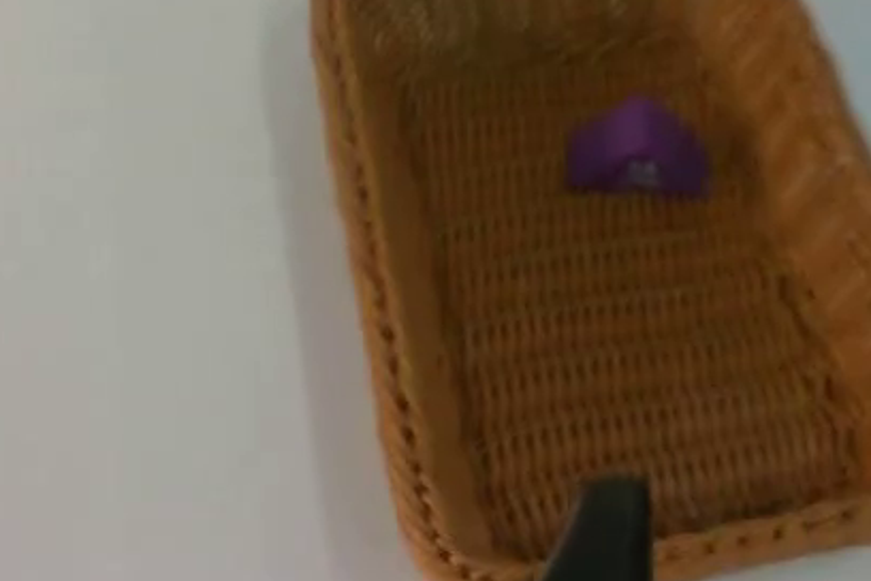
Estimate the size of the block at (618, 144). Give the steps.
Actual size ~ 5.9 cm
Opposite edges: (569, 141), (703, 150)
Size in pixels = sqrt((703 - 569)**2 + (150 - 141)**2) = 134 px
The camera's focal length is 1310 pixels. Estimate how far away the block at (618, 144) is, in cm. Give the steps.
Depth = focal length * actual size / size in pixels = 1310 * 5.9 / 134 = 57.7 cm
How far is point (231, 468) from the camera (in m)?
0.483
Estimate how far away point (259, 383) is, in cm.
50.6
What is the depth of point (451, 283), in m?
0.532
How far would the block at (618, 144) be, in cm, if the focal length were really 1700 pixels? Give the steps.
Depth = focal length * actual size / size in pixels = 1700 * 5.9 / 134 = 74.9 cm
